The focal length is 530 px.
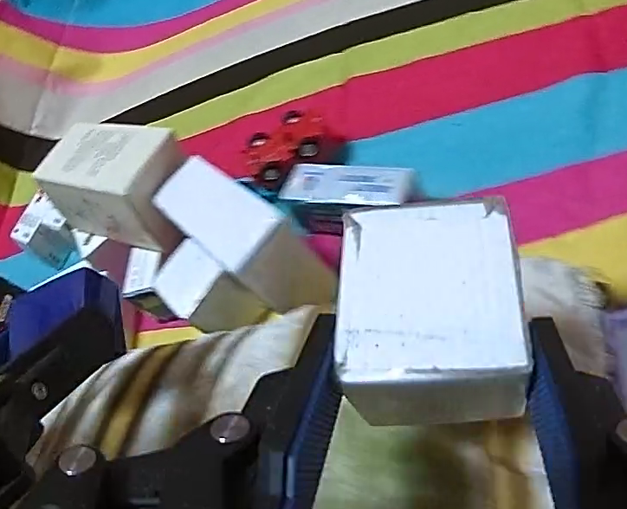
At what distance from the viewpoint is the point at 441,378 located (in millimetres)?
98

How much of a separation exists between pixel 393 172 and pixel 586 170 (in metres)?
0.098

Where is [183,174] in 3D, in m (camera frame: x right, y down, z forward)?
(-0.070, -0.040, 0.274)

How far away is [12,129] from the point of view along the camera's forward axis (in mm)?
523

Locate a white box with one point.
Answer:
[428, 308]

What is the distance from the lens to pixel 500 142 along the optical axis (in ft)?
0.902

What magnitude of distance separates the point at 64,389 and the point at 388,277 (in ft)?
0.351

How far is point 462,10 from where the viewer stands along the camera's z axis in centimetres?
36.0

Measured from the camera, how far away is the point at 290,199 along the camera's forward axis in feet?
0.910

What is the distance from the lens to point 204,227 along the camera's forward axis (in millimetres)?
243

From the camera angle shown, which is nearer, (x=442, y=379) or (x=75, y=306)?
(x=442, y=379)

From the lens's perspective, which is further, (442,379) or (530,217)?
(530,217)

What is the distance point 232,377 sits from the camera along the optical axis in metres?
0.193

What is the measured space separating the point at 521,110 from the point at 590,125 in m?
0.043

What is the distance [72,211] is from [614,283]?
30.2 centimetres

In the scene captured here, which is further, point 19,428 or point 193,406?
point 193,406

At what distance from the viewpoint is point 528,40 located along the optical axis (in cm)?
31.0

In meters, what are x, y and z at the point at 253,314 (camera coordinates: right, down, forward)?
(-0.031, 0.031, 0.273)
